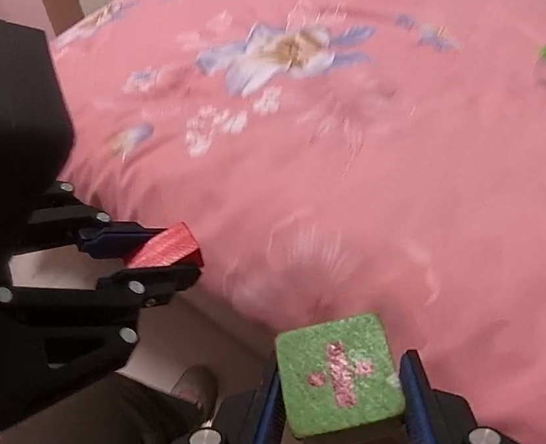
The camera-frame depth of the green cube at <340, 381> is 9.3 centimetres.
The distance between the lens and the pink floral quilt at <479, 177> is 30.4 centimetres.
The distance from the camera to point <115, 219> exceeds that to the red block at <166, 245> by 19.0 centimetres.
